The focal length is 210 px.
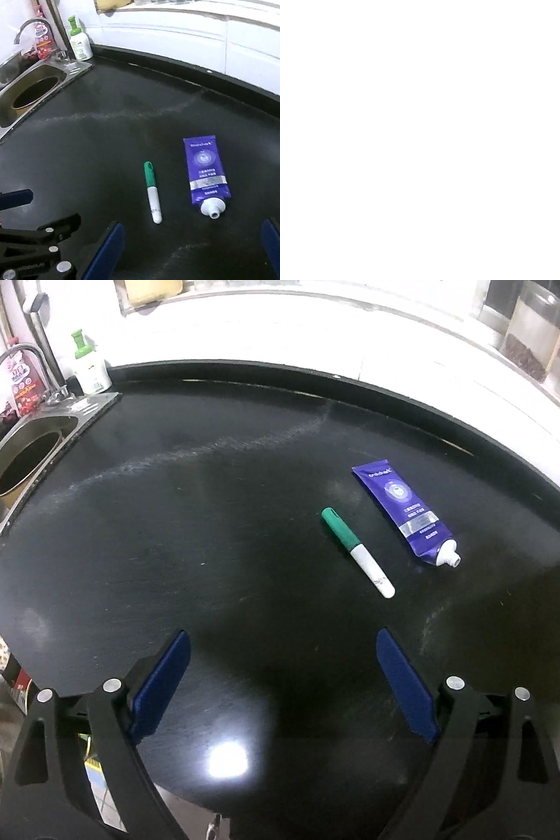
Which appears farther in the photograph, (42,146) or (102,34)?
(102,34)

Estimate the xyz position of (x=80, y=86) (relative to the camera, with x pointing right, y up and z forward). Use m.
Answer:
(-0.180, 0.160, 0.597)

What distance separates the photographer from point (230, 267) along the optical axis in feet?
0.66

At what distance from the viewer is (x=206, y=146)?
12.72 inches

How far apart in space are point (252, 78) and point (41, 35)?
97.1 cm

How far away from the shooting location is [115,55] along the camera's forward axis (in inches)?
25.17

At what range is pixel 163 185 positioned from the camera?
0.30 meters

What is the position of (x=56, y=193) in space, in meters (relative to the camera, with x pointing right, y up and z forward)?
(-0.153, -0.088, 0.350)

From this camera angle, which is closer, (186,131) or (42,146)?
(186,131)

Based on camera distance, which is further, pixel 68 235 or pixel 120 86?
pixel 120 86

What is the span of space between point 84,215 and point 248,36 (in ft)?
1.30

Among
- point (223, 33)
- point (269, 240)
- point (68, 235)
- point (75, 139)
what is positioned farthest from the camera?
point (75, 139)

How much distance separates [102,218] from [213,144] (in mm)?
210

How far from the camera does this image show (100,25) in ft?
2.03

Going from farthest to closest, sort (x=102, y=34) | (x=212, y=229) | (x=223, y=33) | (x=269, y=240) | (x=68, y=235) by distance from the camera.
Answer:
(x=102, y=34) → (x=223, y=33) → (x=212, y=229) → (x=68, y=235) → (x=269, y=240)

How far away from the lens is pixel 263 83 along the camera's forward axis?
1.096 feet

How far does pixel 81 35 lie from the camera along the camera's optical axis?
0.68 metres

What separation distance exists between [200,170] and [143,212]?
10.1 cm

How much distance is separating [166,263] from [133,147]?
0.20 metres

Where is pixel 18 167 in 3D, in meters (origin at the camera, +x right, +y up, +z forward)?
(-0.294, -0.050, 0.436)

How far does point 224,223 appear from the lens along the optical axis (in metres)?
0.24

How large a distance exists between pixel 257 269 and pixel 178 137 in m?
0.24

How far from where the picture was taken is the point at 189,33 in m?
0.40
